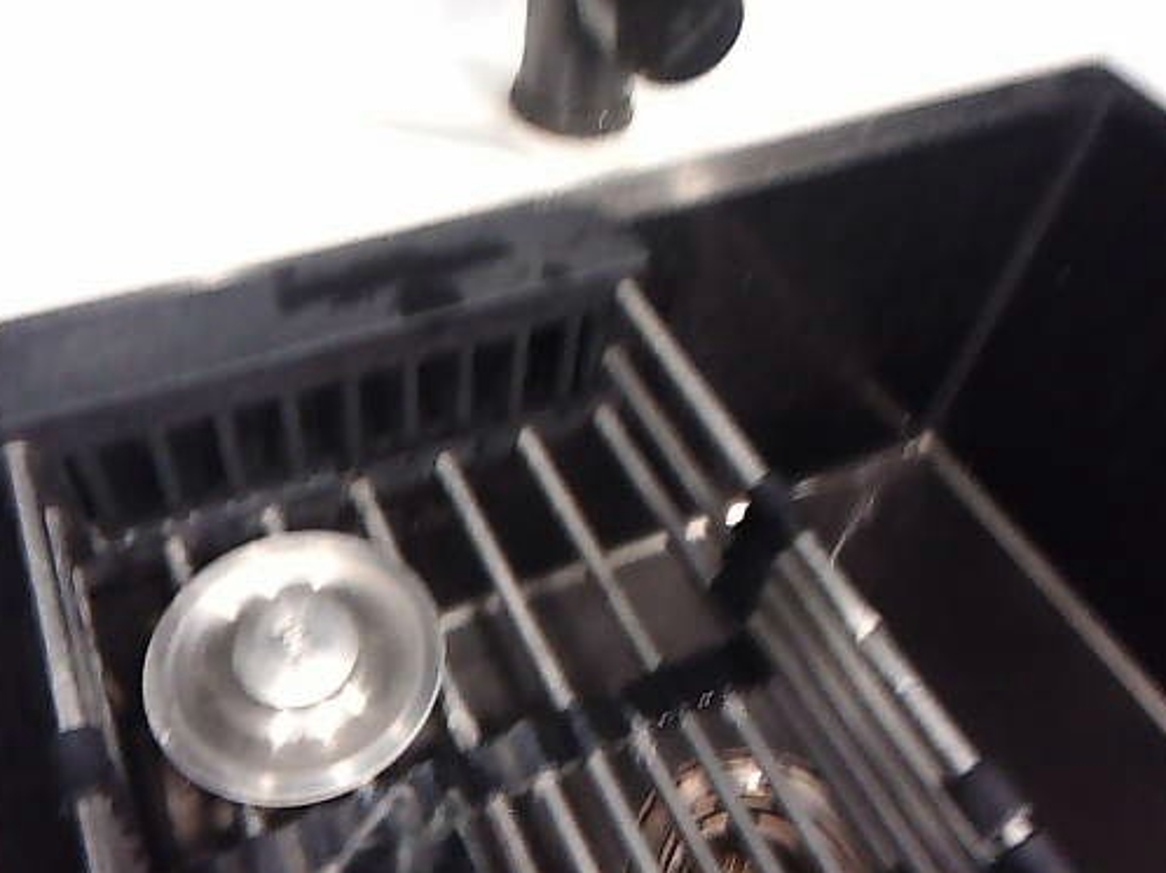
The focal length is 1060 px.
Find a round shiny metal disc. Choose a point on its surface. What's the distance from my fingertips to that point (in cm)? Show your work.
Where the fingertips would meet: pixel (424, 838), depth ≈ 9.5 cm
Round shiny metal disc: pixel (291, 665), depth ≈ 30.6 cm
Ahead = object depth - fingertip depth = 30.6 - 9.5 = 21.1 cm
Right of the fingertips ≈ -5.9 cm
Down from the fingertips ≈ 3.5 cm
Straight-line distance = √(ahead² + right² + down²) = √(21.1² + (-5.9)² + 3.5²) = 22.2 cm
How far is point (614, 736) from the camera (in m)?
0.318
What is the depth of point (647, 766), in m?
0.313
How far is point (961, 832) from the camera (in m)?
0.261
